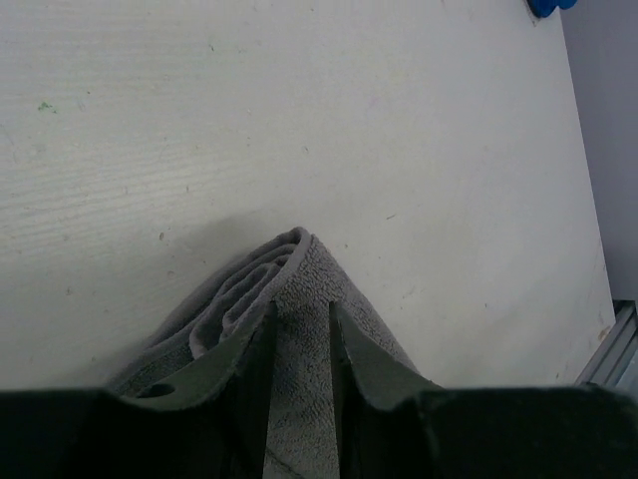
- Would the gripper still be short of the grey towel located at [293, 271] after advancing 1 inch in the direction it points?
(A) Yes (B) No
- B
